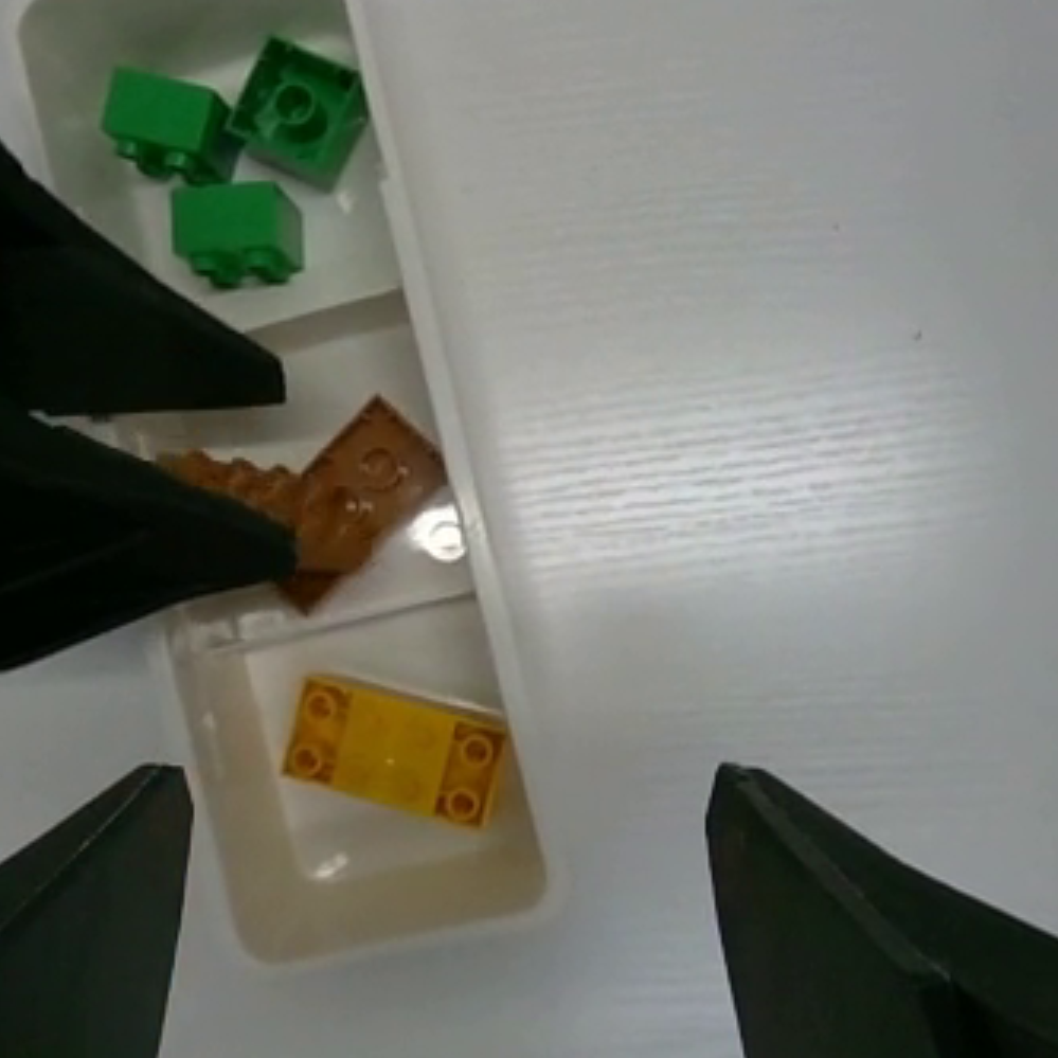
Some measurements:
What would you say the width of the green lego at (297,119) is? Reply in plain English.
3.8cm

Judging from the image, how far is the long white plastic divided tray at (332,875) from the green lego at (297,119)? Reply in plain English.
23.2cm or so.

